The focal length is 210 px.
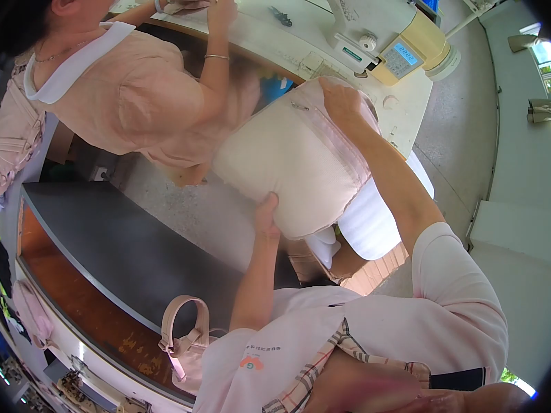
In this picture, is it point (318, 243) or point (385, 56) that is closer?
point (385, 56)

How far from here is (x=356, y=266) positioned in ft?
2.896

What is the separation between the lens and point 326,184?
0.405 m

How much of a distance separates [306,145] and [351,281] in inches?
27.41

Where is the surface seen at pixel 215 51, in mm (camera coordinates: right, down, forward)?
(-132, -349, 369)

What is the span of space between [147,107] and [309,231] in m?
0.371

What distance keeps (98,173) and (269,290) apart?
124.9cm

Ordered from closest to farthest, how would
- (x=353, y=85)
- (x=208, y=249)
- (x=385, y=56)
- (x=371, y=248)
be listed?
1. (x=385, y=56)
2. (x=353, y=85)
3. (x=371, y=248)
4. (x=208, y=249)

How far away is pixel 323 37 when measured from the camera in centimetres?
42.5

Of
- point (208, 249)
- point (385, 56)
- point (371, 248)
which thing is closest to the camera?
point (385, 56)

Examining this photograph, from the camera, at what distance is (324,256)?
88.9 cm

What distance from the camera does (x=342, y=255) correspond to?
1024 millimetres

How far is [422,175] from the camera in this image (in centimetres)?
60.6

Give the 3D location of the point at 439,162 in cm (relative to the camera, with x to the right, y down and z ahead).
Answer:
(131.7, -34.9, 128.5)

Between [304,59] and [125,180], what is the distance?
130.9cm

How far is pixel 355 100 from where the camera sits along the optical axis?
1.146 ft

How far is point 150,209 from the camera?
1.164 metres

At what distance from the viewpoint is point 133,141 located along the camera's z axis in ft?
0.959

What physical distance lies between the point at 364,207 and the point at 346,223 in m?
0.076

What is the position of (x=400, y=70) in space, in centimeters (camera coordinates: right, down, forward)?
(29.0, -31.1, 34.6)

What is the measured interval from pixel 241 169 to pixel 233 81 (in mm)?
385

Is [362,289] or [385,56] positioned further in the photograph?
[362,289]

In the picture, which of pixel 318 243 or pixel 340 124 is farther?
pixel 318 243
